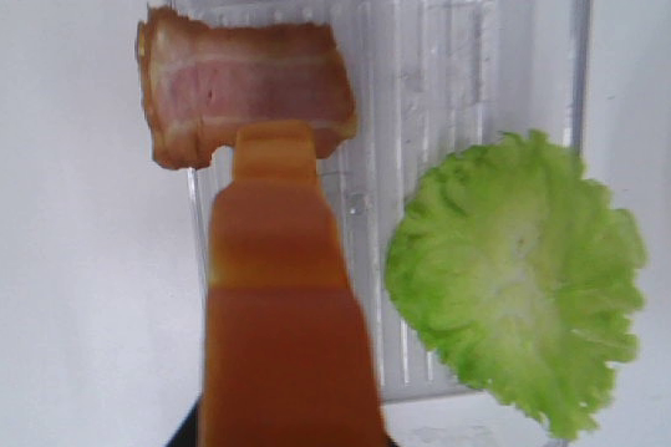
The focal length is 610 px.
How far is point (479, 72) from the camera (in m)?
0.250
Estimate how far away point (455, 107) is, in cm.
25.6
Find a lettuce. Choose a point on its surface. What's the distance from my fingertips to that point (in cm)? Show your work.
Where the fingertips would meet: pixel (273, 433), depth ≈ 12.1 cm
Lettuce: pixel (513, 258), depth ≈ 24.3 cm
Forward = object depth - fingertip depth = 24.3 - 12.1 = 12.2 cm
Right of the fingertips ≈ 9.4 cm
Down from the fingertips ≈ -3.7 cm
Distance = √(forward² + right² + down²) = √(12.2² + 9.4² + (-3.7)²) = 15.8 cm
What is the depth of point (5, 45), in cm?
23.9
